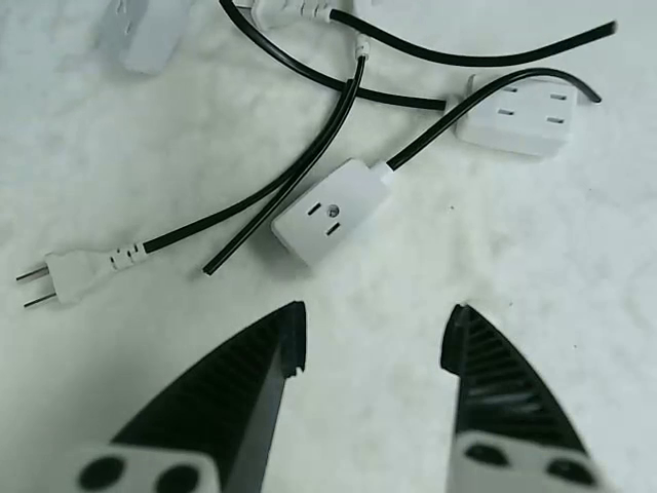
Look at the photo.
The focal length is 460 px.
The range from the camera to the loose two-prong plug near <61, 278> is 0.200 m.
The distance of the flat double socket near <514, 114> from pixel <379, 364> is about 0.125 m.
The camera is separated from pixel <172, 33> by 0.222 m.
From pixel <387, 254> to the loose two-prong plug near <61, 278> it is 0.142 m.
The segment joining pixel <119, 204> and the white socket near <330, 211> has a length of 0.099 m.
